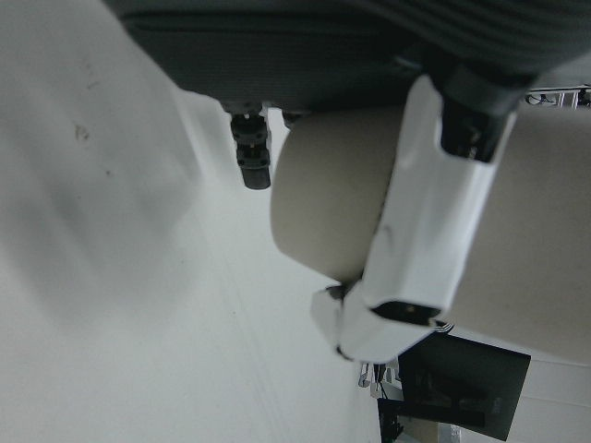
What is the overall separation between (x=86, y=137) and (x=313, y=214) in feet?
0.433

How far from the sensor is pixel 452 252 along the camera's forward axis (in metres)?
0.080

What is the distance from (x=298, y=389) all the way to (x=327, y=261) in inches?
15.88

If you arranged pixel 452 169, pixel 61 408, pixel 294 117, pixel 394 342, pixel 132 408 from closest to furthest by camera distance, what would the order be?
pixel 452 169 < pixel 394 342 < pixel 294 117 < pixel 61 408 < pixel 132 408

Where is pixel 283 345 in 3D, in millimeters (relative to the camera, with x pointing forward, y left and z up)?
(423, 14, -125)

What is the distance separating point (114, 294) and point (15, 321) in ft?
0.167

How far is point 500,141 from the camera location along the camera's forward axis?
0.246 feet

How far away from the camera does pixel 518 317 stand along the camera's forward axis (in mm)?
94

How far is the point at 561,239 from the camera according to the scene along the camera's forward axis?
3.43 inches

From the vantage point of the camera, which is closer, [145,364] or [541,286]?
[541,286]

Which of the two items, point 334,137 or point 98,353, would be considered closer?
point 334,137

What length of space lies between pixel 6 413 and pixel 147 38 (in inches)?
6.23

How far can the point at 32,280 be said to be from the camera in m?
0.169

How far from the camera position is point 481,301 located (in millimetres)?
95

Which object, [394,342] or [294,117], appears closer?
[394,342]

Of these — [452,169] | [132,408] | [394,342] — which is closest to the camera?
[452,169]

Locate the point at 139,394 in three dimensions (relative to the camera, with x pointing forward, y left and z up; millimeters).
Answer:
(231, 85, -95)

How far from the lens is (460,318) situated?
101 millimetres

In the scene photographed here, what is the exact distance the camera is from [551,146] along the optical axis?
0.092 metres

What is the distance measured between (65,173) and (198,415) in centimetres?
18.7

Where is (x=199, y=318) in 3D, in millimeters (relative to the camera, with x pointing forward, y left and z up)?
(281, 64, -65)

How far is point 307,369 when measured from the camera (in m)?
0.499

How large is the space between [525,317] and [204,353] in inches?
9.34
